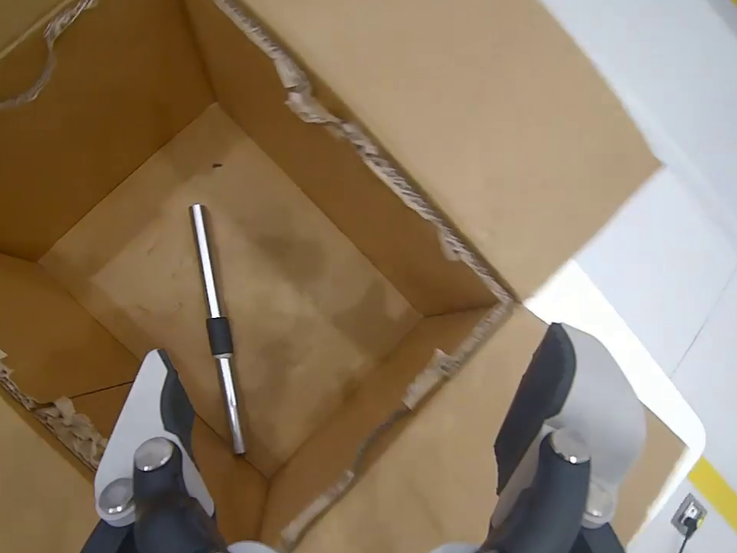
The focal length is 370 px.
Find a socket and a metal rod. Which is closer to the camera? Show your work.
Socket: at (692, 508), depth ≈ 114.2 cm
Metal rod: at (218, 330), depth ≈ 32.3 cm
Depths: 32.3 < 114.2
Closer: metal rod
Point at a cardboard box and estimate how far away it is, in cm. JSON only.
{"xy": [396, 144], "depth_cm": 20.9}
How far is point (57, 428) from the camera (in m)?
0.191
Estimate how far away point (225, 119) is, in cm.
34.3
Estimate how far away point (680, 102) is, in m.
1.214
